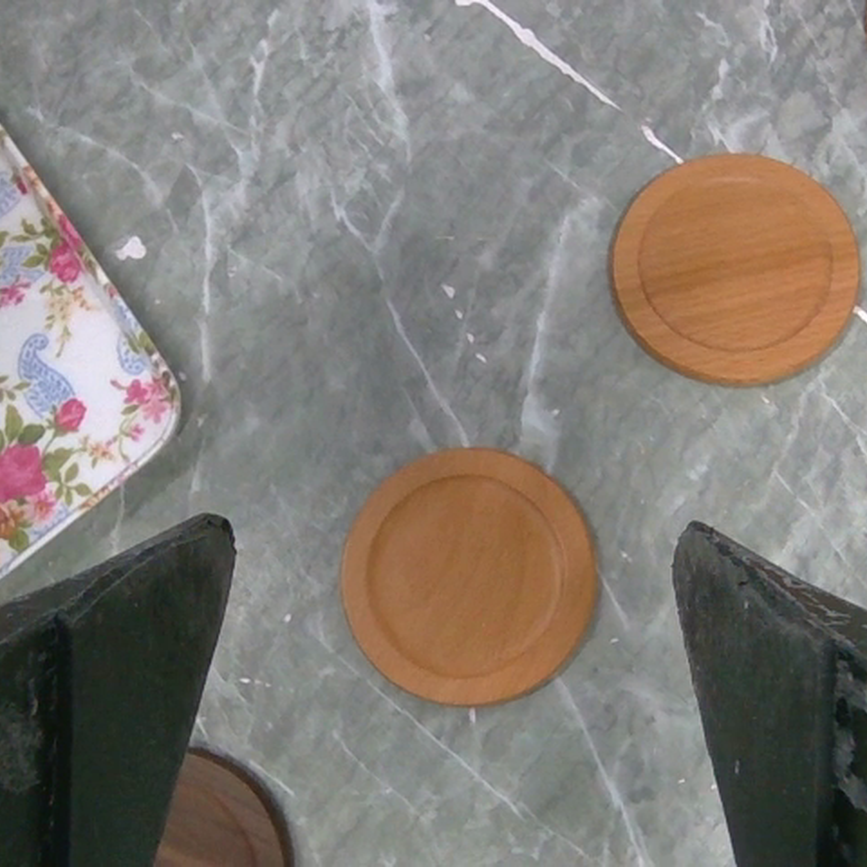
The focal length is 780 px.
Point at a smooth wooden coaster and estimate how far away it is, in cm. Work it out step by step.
Location: (470, 577)
Edges: (469, 448), (469, 707)
Size in the image = 707 − 448 = 259 px
Physical size ≈ 8.9 cm
Distance from the camera = focal length × physical size ÷ size in the image = 780 × 8.9 ÷ 259 = 26.8 cm
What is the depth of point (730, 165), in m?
0.29
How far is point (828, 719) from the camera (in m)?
0.08
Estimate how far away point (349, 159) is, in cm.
32.1
